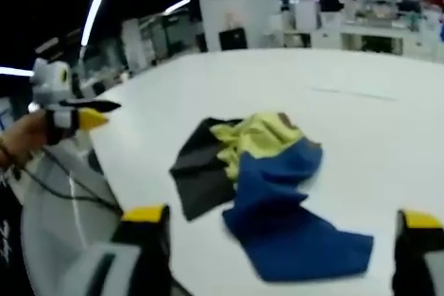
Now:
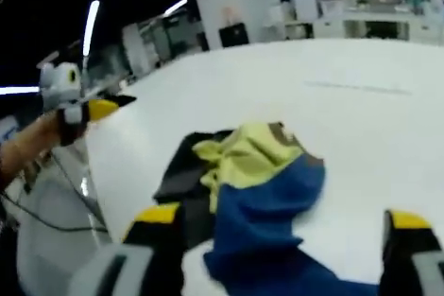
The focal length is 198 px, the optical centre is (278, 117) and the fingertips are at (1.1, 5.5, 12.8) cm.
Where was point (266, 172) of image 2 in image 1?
[276, 148]
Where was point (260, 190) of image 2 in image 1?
[271, 160]
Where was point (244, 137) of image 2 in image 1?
[258, 120]
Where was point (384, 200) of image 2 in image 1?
[376, 186]
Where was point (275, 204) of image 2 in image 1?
[283, 171]
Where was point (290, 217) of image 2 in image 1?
[295, 182]
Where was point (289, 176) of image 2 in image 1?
[294, 152]
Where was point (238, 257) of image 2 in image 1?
[253, 211]
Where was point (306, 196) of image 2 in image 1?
[307, 167]
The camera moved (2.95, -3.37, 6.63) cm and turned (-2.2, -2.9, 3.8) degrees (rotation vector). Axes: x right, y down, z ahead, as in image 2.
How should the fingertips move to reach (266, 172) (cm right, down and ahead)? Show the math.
Match in image 1: (276, 148)
Lens distortion: small
Without the rotation = (276, 148) rotated by (2.2, 2.9, -3.8) degrees = (288, 140)
Disparity in y = 140 − 172 = -32 px
Pixels from centre = 140 − 117 = 23 px
Depth = (focal length × move down − pixels from centre × move ahead) ÷ disparity = (198 × (-3.37) − 23 × 6.63) ÷ (-32) = (-667.26 − 152.49) ÷ (-32) = -819.75 ÷ (-32) = 25.6 cm
Right of the camera ≈ -1.5 cm
Down from the camera ≈ 7.3 cm
From the fingertips = (right, down, depth) − fingertips = (-1.5, 7.3, 25.6) − (1.1, 5.5, 12.8) = (-2.6, 1.8, 12.8) cm
Would the fingertips close on that exact spot? no
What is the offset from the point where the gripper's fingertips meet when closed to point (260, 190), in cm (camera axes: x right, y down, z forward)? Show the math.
Match in image 1: (271, 160)
Lens distortion: too large to triangulate
Depth by eye ≈ 22.7 cm
Right of the camera ≈ -2.2 cm
Down from the camera ≈ 8.8 cm
From the fingertips = (right, down, depth) − fingertips = (-2.2, 8.8, 22.7) − (1.1, 5.5, 12.8) = (-3.3, 3.3, 9.9) cm
Would the fingertips close on that exact spot? no
